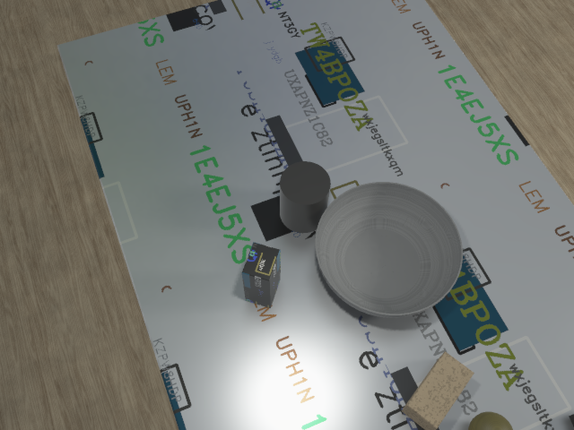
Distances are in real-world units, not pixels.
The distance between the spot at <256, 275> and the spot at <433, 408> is 22 cm.
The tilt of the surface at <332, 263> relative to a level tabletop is 40°.
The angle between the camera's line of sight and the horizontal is 62°.
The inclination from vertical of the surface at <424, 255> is 57°.
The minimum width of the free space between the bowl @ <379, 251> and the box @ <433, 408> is 4 cm.
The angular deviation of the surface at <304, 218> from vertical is 0°.
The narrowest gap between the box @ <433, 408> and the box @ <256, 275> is 17 cm.
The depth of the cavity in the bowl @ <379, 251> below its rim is 5 cm.
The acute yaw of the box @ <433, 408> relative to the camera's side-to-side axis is 51°.
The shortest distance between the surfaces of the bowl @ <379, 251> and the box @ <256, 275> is 4 cm.
